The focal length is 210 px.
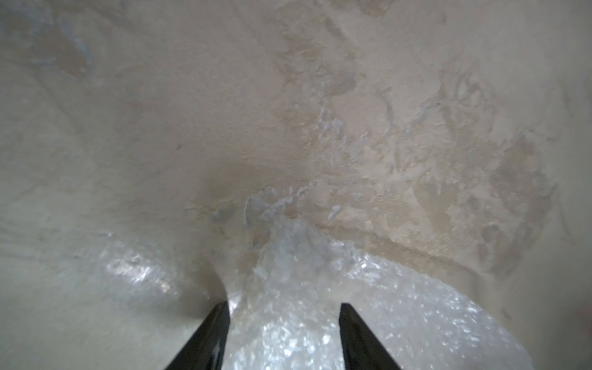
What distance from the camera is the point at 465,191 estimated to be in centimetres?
12.5

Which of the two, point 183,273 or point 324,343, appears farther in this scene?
point 324,343

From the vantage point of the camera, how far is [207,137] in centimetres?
8.4

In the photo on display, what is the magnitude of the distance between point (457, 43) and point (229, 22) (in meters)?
0.113

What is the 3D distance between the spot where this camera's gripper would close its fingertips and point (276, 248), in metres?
0.021

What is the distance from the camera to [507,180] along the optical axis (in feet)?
0.434

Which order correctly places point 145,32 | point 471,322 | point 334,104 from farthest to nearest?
1. point 471,322
2. point 334,104
3. point 145,32

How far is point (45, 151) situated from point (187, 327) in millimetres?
86

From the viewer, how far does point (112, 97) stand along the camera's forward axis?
0.075m

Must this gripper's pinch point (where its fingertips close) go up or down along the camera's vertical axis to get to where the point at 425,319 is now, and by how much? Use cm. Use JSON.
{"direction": "down", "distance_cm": 3.5}

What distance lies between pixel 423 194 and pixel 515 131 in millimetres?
72

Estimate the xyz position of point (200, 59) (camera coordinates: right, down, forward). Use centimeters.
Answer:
(-3.3, -4.3, 7.9)

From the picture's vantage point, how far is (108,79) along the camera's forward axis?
73 mm

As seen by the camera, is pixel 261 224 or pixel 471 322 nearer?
pixel 261 224

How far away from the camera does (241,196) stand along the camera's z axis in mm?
92

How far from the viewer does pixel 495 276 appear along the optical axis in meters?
0.146

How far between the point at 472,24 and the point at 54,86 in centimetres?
18.4

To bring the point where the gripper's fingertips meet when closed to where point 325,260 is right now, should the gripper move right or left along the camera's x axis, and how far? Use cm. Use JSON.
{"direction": "right", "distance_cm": 2.0}

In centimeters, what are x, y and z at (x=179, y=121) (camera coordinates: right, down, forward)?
(-4.2, -2.1, 8.1)

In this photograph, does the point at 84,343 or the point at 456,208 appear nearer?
the point at 84,343

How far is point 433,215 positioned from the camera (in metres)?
0.123

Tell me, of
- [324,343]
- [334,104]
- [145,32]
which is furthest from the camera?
[324,343]

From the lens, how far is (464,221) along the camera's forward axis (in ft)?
0.425

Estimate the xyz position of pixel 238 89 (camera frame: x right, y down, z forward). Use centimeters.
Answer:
(-2.0, -3.5, 8.4)

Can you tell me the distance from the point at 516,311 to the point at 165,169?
0.844ft

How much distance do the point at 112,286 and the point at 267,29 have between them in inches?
4.61

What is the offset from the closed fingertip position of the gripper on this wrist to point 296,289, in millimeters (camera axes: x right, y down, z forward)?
(5, 2, 10)
